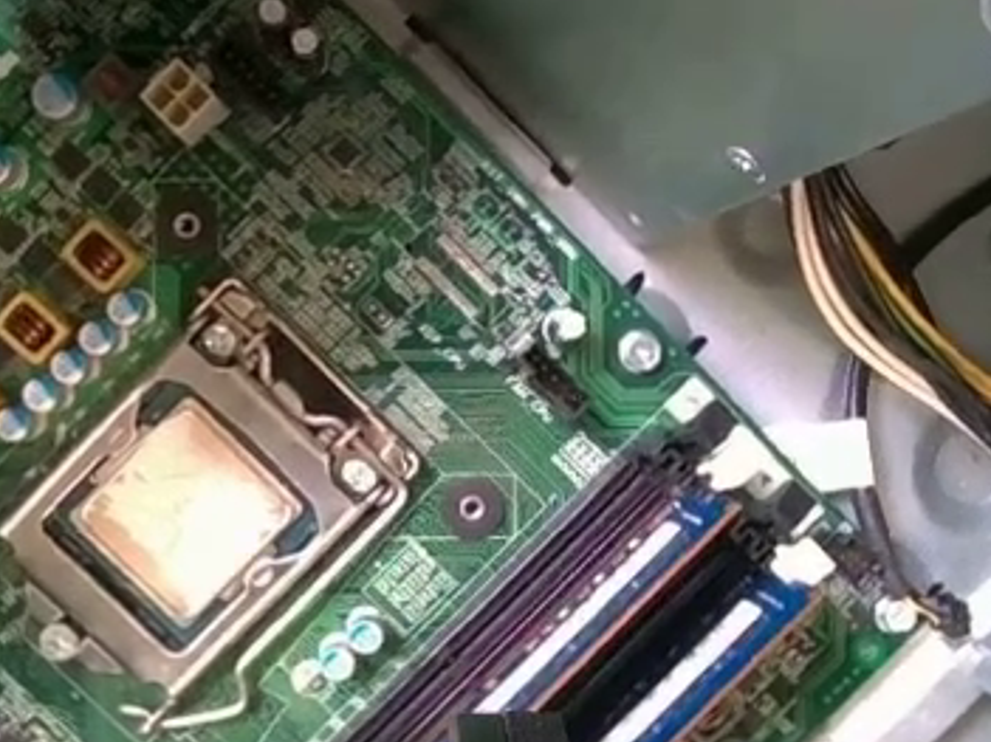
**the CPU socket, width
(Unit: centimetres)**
6.7 centimetres

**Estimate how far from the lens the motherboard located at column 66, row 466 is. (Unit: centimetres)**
20.6 centimetres

